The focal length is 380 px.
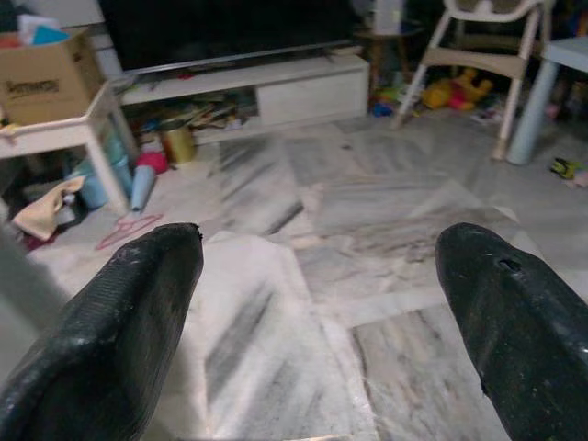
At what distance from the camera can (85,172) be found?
1295 millimetres

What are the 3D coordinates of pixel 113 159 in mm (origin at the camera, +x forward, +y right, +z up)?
(1330, -655, 211)

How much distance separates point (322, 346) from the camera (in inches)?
35.16

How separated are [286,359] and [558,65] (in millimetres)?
1284

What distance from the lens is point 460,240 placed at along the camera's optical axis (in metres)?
0.09

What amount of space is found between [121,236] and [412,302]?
3.112 ft

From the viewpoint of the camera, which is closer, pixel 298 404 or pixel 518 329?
pixel 518 329

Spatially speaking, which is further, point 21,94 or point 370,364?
point 21,94

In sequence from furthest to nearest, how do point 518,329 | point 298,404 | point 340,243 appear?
point 340,243 > point 298,404 > point 518,329

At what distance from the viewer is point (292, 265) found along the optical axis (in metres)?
1.10

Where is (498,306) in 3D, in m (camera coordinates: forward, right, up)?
(0.073, 0.039, -0.017)

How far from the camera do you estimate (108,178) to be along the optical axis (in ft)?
4.17

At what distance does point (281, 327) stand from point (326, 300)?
14.0cm

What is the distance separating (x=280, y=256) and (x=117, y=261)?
42.08 inches

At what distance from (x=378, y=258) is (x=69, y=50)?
1151 millimetres

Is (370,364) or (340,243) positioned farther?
(340,243)

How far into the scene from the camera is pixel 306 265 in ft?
3.61

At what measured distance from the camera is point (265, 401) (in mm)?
804

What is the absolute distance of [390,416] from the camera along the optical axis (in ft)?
2.51

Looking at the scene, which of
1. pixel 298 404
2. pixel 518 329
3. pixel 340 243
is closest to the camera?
pixel 518 329

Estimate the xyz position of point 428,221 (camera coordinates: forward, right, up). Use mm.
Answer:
(1209, 425, -10)

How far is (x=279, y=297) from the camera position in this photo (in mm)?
1015

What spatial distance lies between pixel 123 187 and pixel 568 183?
160.2cm
